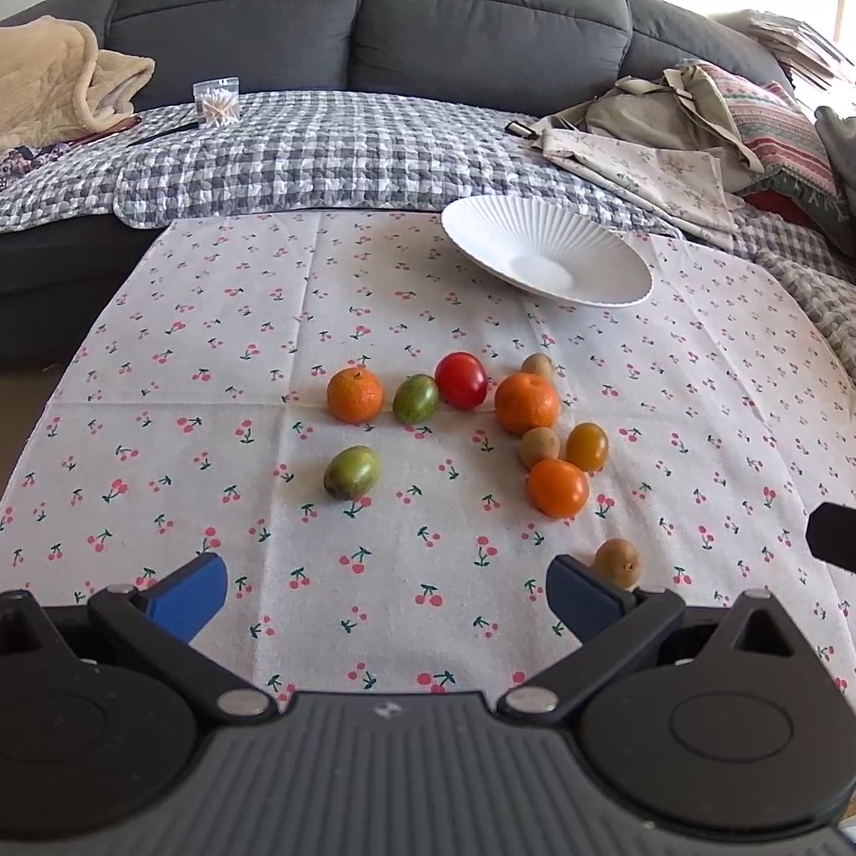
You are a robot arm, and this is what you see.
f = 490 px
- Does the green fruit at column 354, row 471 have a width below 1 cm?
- nope
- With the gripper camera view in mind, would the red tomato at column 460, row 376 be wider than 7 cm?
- nope
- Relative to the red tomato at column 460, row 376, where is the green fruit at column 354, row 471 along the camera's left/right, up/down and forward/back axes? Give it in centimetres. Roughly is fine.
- left by 7 cm, down by 6 cm, back by 5 cm
